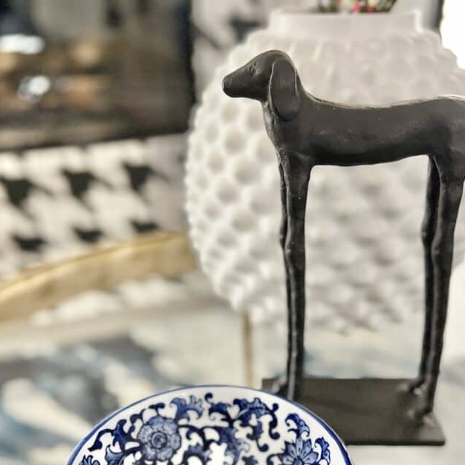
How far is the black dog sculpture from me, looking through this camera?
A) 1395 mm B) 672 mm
B
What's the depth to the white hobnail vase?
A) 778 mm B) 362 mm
A
